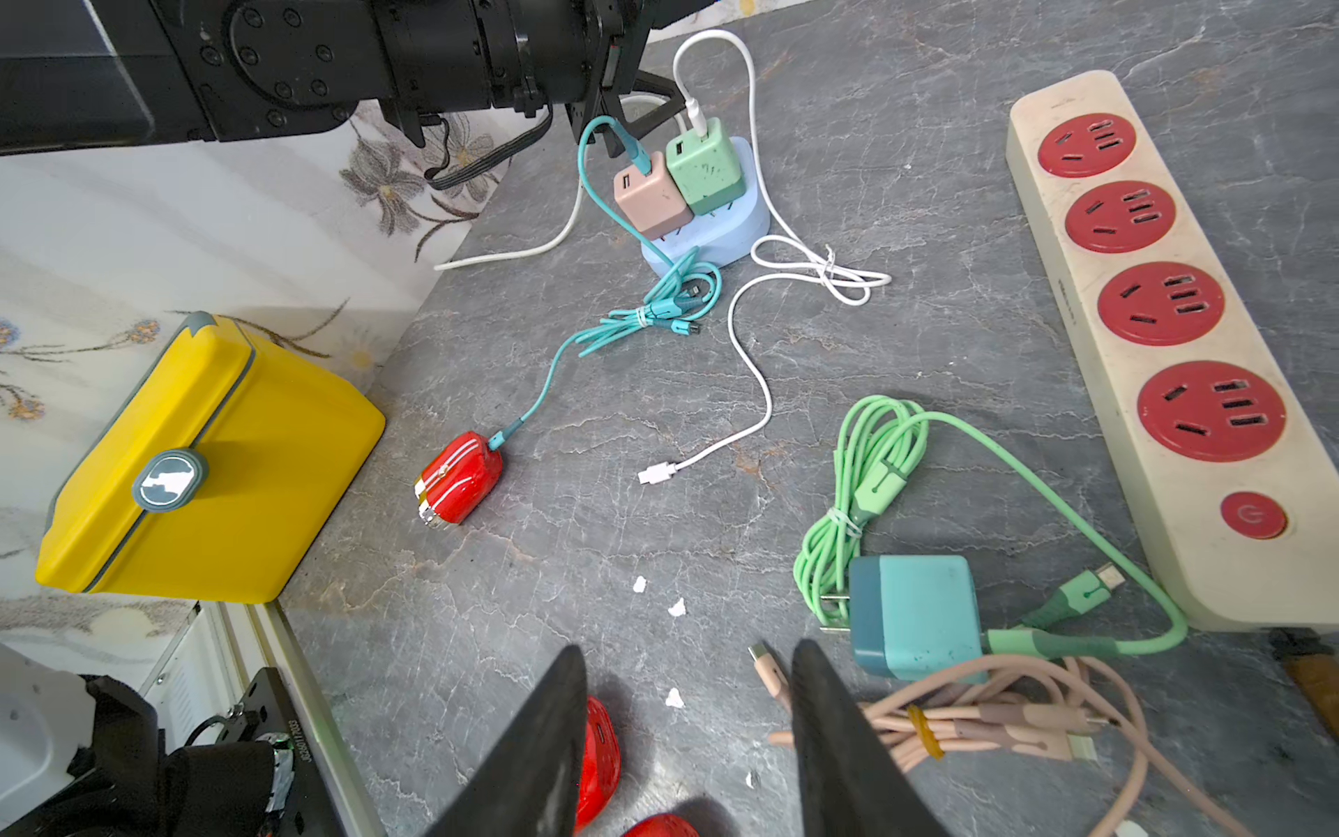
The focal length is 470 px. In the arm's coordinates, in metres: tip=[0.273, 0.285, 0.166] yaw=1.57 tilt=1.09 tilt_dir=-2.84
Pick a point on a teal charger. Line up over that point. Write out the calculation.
Teal charger: pixel (913, 594)
Where the gripper would land: (851, 698)
Error right in the image ≈ 0.036 m
Error up in the image ≈ 0.031 m
Image right, in the arm's axes = (cos(yaw), sin(yaw)) = (cos(1.57), sin(1.57)) = (0.001, 1.000)
Image up, in the arm's axes = (-sin(yaw), cos(yaw)) = (-1.000, 0.001)
Move = error right · image right + error up · image up = 0.036 · (0.001, 1.000) + 0.031 · (-1.000, 0.001) = (-0.031, 0.036) m
Target = tip + move = (0.273, 0.285) + (-0.031, 0.036) = (0.242, 0.321) m
Length of the move = √((-0.031)² + 0.036²) = 0.048 m
Lined up to begin with (within 0.02 m)? 0.048 ≥ 0.02, so no
